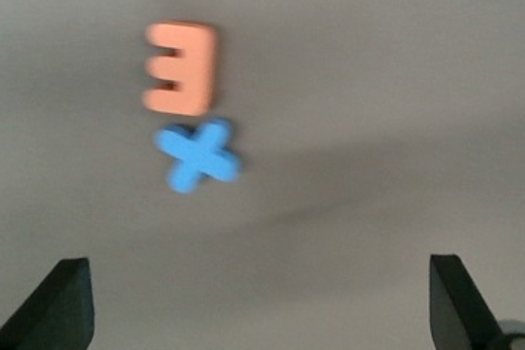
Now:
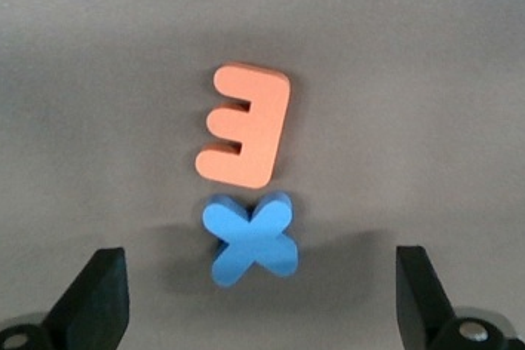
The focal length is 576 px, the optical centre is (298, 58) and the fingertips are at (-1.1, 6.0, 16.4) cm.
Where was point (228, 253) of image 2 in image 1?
[182, 168]
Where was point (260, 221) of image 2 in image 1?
[203, 141]
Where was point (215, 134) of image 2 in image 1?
[156, 76]
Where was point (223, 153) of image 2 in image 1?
[164, 91]
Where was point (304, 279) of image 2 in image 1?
[254, 186]
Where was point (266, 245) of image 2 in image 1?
[212, 159]
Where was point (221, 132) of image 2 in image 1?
[161, 75]
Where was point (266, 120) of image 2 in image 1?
[197, 63]
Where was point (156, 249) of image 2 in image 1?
[124, 169]
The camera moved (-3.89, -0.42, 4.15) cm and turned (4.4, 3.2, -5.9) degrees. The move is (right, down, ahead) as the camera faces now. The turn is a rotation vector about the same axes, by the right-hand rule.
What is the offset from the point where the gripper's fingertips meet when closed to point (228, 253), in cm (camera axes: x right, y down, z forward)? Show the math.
Same point in image 1: (182, 168)
Lens distortion: small
Corrected for the turn = (182, 168) rotated by (-4.4, -3.2, 5.9) degrees = (132, 202)
Disparity in x = 132 - 228 = -96 px
Pixels from centre = 132 - 298 = -166 px
Depth = (focal length * move right - pixels from centre * move ahead) / disparity = (576 * (-3.89) - (-166) * 4.15) / (-96) = (-2240.64 - (-688.9)) / (-96) = -1551.74 / (-96) = 16.2 cm
Right of the camera = (x - centre x) * depth / focal length = (228 - 298) * 16.2 / 576 = -2.0 cm
Down from the camera = (y - centre y) * depth / focal length = (253 - 58) * 16.2 / 576 = 5.5 cm
From the fingertips = (right, down, depth) - fingertips = (-2.0, 5.5, 16.2) - (-1.1, 6.0, 16.4) = (-0.9, -0.5, -0.2) cm
Would closing now pinch that exact spot? yes
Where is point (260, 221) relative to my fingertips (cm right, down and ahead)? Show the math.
Same point in image 1: (203, 141)
Lens distortion: small
Corrected for the turn = (203, 141) rotated by (-4.4, -3.2, 5.9) degrees = (158, 176)
Disparity in x = 158 - 260 = -102 px
Pixels from centre = 158 - 298 = -140 px
Depth = (focal length * move right - pixels from centre * move ahead) / disparity = (576 * (-3.89) - (-140) * 4.15) / (-102) = (-2240.64 - (-581)) / (-102) = -1659.64 / (-102) = 16.3 cm
Right of the camera = (x - centre x) * depth / focal length = (260 - 298) * 16.3 / 576 = -1.1 cm
Down from the camera = (y - centre y) * depth / focal length = (221 - 58) * 16.3 / 576 = 4.6 cm
From the fingertips = (right, down, depth) - fingertips = (-1.1, 4.6, 16.3) - (-1.1, 6.0, 16.4) = (0.0, -1.4, -0.1) cm
Would closing now pinch that exact spot? maybe
